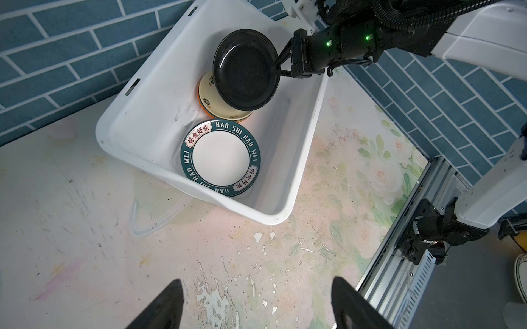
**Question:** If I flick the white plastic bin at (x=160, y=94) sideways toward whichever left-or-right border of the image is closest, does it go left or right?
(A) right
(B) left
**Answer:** (B)

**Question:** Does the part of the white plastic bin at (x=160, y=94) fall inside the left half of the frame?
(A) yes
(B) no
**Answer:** (A)

